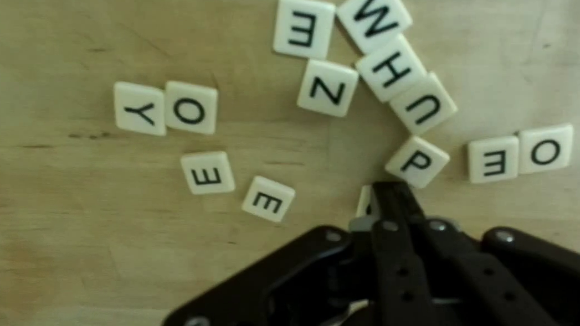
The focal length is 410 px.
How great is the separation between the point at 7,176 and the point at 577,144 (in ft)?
0.78

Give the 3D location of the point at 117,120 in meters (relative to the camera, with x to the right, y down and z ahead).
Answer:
(-0.066, -0.016, 0.162)

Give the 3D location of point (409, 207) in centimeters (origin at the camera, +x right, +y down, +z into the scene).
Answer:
(4.2, 1.6, 14.0)

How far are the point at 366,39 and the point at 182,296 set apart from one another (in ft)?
0.54

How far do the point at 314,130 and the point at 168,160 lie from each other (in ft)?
0.21

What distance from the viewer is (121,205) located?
190 millimetres

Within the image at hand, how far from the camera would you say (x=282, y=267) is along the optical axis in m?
0.10

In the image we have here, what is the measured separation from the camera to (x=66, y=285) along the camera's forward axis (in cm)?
22.4

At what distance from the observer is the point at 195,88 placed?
15.2cm

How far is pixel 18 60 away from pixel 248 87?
0.09m

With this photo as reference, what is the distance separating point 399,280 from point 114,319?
20.1 centimetres

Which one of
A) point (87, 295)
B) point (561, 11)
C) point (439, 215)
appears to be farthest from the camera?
point (87, 295)

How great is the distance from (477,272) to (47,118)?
166 millimetres

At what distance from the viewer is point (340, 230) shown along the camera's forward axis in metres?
0.12

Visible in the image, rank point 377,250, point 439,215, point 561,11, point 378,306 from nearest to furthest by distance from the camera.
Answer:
1. point 378,306
2. point 377,250
3. point 561,11
4. point 439,215

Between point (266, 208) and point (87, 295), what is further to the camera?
point (87, 295)

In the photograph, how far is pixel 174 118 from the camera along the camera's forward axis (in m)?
0.16

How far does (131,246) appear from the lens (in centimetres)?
20.4

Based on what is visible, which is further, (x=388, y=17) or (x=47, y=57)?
(x=47, y=57)

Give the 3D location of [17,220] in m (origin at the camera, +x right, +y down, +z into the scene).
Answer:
(-0.129, 0.027, 0.201)

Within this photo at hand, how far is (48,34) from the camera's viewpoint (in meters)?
0.15

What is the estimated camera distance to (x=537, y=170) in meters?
0.16

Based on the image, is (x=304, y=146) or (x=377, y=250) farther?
(x=304, y=146)
